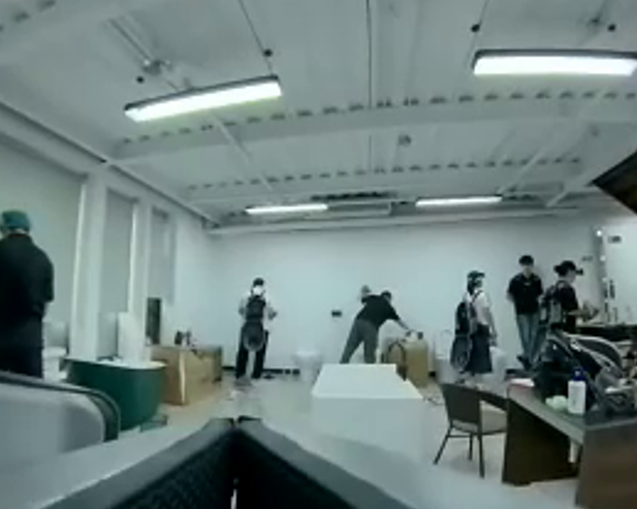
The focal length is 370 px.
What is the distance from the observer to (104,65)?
214.1cm

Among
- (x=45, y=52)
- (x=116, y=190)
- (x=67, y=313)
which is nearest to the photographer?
(x=45, y=52)

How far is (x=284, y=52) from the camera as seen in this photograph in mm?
2328

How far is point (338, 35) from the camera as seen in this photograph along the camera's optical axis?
2.204 m

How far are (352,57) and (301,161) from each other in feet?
6.156

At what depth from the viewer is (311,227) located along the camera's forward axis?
5028 millimetres

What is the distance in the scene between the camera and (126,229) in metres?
4.100

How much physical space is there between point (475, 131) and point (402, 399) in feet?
8.961

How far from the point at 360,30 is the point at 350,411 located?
8.087 ft

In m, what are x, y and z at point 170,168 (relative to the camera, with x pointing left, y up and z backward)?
(1.749, 1.040, -4.113)

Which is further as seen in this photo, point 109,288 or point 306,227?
point 306,227

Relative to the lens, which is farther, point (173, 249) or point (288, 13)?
point (173, 249)

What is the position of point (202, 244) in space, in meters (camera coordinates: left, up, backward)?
(1.628, 0.131, -5.058)

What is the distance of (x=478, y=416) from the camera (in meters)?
2.179

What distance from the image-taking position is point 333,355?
499.0 centimetres

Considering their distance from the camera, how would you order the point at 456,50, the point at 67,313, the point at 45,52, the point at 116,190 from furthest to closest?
the point at 116,190 → the point at 67,313 → the point at 456,50 → the point at 45,52

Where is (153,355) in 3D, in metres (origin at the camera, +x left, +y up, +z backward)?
(1.863, -1.197, -3.920)

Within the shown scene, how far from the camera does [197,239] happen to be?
199.03 inches

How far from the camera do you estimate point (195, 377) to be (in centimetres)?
410.4

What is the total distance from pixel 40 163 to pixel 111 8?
2.021 m

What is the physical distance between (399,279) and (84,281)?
3.857 m

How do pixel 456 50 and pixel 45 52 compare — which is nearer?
pixel 45 52

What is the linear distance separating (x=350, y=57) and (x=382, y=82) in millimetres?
430
